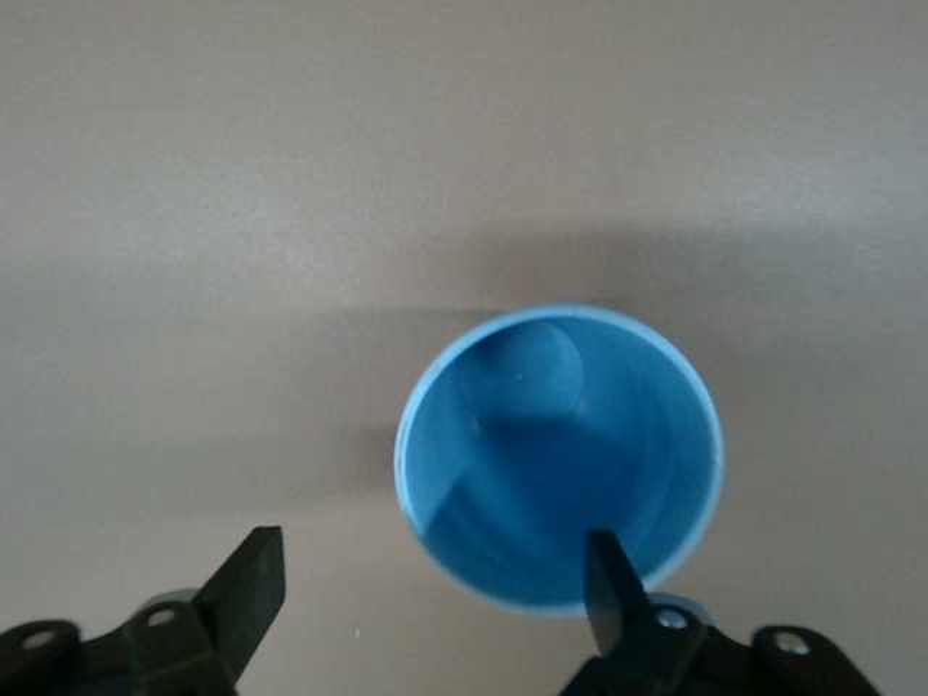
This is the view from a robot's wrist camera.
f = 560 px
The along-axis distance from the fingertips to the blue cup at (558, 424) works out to 71 mm.
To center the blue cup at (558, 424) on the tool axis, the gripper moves 47 mm to the right and 27 mm up.
